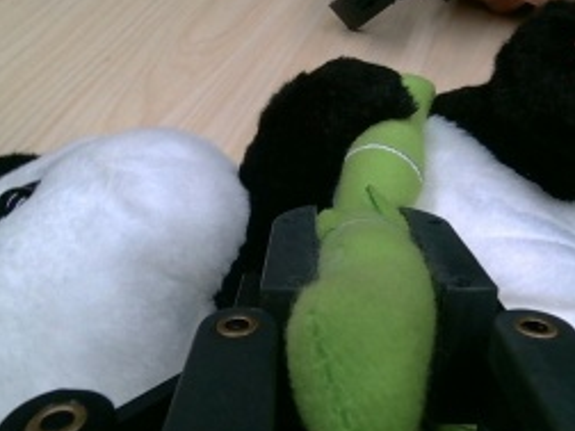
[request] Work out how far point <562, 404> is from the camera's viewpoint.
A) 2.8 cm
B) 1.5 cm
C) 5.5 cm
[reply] C
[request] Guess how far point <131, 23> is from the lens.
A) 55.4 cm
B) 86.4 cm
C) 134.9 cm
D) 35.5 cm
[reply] D
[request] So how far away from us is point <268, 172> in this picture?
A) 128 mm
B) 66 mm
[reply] A
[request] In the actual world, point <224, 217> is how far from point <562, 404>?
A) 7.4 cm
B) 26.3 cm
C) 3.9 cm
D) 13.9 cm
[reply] A
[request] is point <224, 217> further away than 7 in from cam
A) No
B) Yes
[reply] A
